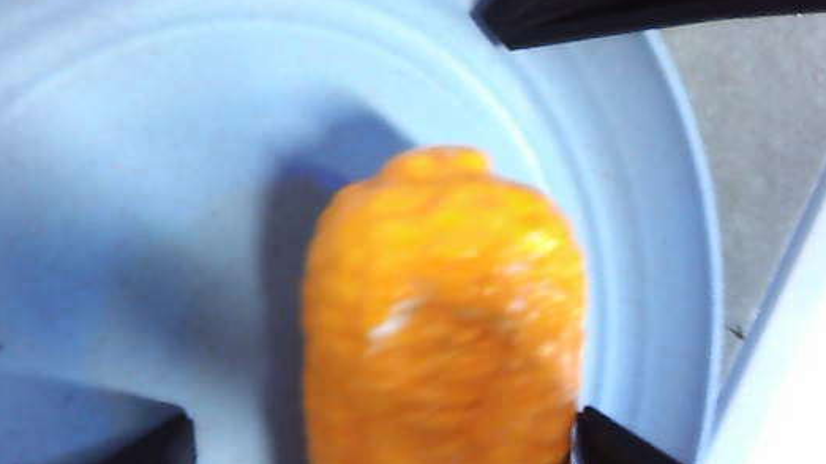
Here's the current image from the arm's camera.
**Where does the cob sit laterally compared with the fingertips?**
My estimate is 0.007 metres right.

**on the wrist cam picture how far up or down is the cob from where the fingers aim**
0.015 metres up.

